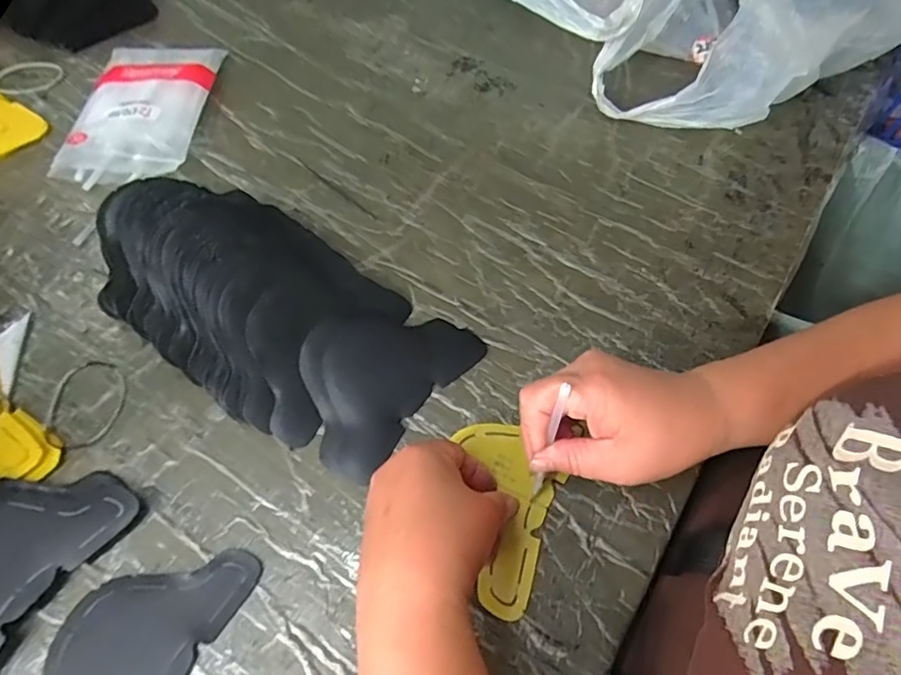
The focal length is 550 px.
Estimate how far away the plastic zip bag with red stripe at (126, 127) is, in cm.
53.6
